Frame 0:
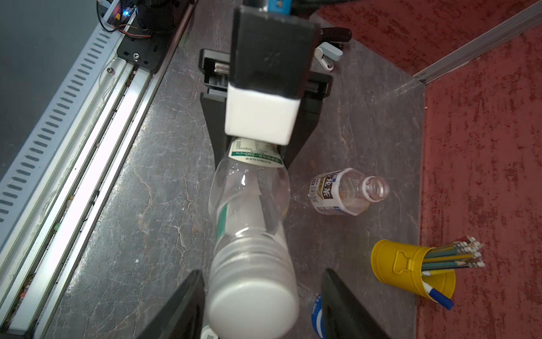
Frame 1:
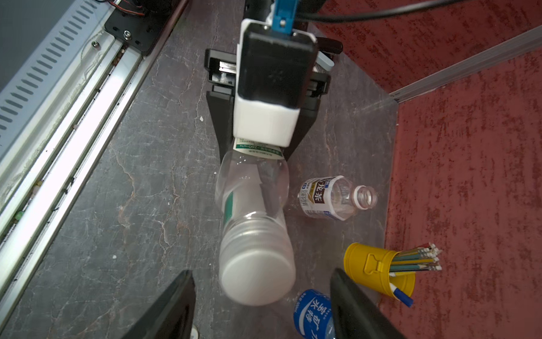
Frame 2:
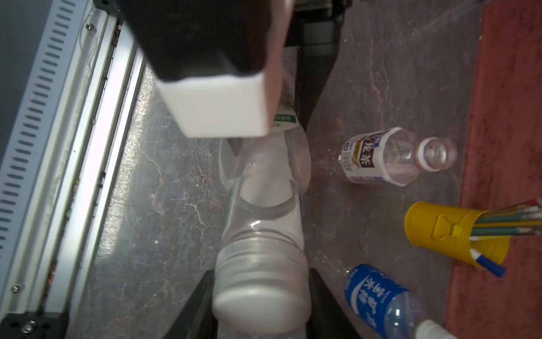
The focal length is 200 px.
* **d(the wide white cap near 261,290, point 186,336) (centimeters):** 2.6
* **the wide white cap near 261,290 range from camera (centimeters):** 7.1
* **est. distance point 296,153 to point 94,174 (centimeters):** 32.2
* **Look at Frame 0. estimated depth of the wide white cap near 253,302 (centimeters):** 8.1
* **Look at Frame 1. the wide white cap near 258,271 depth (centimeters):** 9.9
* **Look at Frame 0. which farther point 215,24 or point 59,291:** point 215,24
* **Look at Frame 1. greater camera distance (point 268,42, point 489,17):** point 489,17
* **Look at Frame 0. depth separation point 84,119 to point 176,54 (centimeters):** 7.8
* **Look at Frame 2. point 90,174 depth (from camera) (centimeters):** 28.5
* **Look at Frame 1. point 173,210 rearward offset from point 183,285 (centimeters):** 26.2
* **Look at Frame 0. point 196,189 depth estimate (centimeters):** 37.6
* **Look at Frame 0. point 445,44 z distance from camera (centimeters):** 62.4
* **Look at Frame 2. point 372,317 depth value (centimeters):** 25.3
